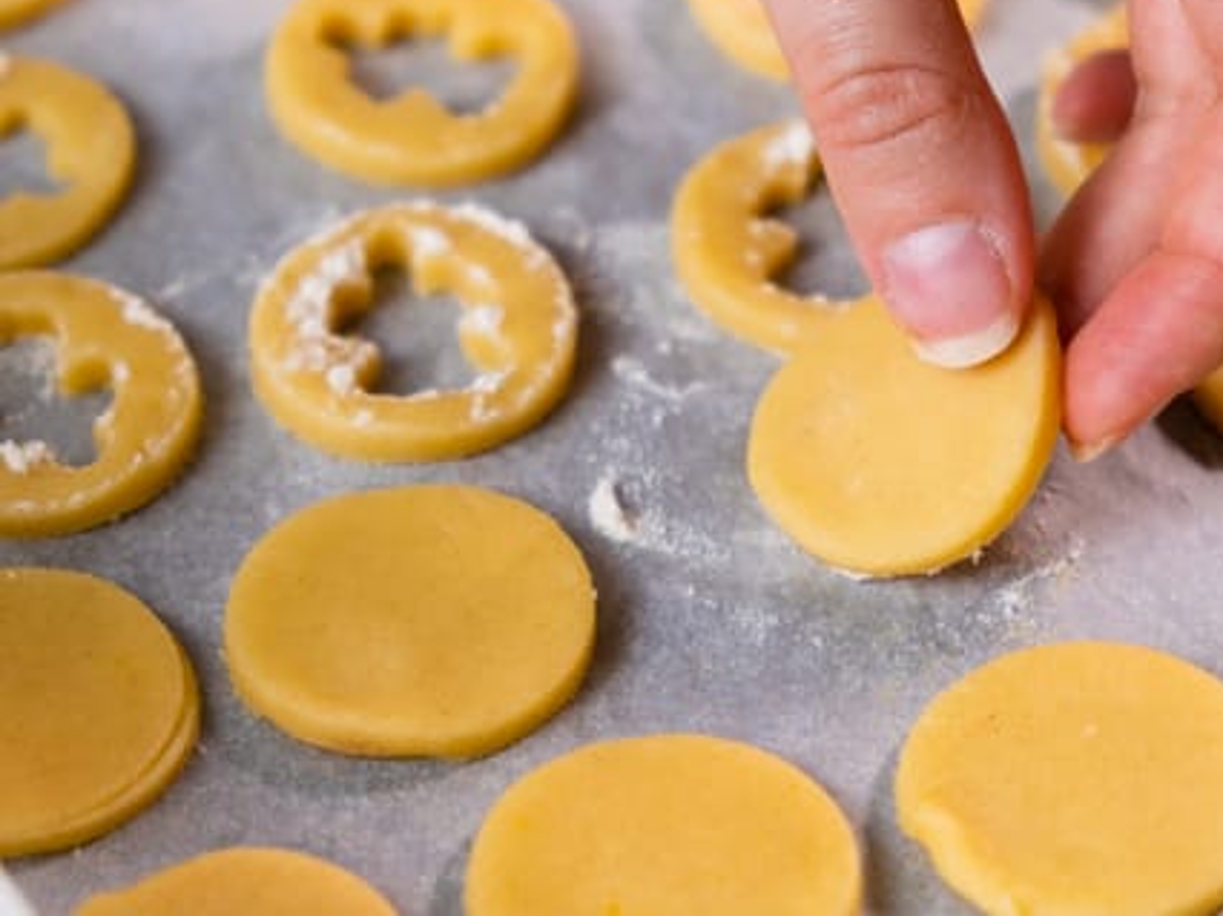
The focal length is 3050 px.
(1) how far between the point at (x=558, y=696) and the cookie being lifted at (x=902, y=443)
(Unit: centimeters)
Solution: 4.9cm
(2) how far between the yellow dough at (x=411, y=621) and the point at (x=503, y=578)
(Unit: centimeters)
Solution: 1.2cm
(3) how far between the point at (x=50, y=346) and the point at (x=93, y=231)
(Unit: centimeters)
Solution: 2.3cm
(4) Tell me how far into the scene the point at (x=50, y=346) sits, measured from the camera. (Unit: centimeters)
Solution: 38.6cm
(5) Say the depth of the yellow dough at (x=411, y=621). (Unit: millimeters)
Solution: 350mm
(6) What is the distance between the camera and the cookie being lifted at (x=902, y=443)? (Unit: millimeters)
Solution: 350mm
